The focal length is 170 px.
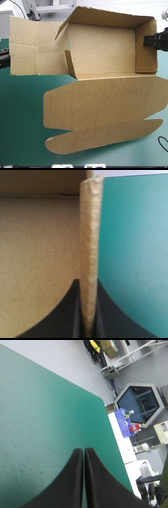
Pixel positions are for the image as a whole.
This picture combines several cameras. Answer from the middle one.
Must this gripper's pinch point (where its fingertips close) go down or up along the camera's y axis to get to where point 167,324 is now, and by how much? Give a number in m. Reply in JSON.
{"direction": "down", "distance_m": 0.119}

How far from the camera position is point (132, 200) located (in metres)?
0.51

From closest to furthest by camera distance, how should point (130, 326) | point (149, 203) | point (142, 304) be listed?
point (130, 326)
point (142, 304)
point (149, 203)

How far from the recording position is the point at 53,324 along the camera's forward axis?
0.227 feet

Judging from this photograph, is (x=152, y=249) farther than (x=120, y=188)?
No

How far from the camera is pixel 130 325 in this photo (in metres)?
0.07

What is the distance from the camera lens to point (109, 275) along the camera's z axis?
45.2 centimetres

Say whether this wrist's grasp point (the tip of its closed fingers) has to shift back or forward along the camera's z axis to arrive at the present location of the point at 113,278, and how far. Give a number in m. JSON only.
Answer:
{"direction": "forward", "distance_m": 0.321}

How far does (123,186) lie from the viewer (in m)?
0.54

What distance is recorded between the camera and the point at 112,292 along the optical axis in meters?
0.43

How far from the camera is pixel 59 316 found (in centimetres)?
7.6

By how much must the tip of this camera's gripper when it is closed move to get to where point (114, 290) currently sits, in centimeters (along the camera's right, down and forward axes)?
(7.3, 6.4, 30.9)

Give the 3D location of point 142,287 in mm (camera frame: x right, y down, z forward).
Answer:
(137, 78, 409)

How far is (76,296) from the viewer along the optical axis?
0.307ft

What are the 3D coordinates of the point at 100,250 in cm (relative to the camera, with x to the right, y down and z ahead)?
(4.7, -0.9, 48.7)

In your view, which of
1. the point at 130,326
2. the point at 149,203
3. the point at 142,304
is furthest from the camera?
the point at 149,203

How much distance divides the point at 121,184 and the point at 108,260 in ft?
0.84

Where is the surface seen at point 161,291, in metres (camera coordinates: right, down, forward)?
(0.171, 0.083, 0.391)

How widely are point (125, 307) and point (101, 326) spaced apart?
14.27 inches

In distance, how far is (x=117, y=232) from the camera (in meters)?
0.49

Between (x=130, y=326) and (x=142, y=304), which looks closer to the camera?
(x=130, y=326)

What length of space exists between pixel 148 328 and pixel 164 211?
292 millimetres

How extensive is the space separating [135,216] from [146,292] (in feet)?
0.69

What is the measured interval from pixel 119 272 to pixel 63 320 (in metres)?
0.39

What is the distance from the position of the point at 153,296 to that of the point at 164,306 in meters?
0.03

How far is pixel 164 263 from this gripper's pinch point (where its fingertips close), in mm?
340

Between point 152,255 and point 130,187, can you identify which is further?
point 130,187
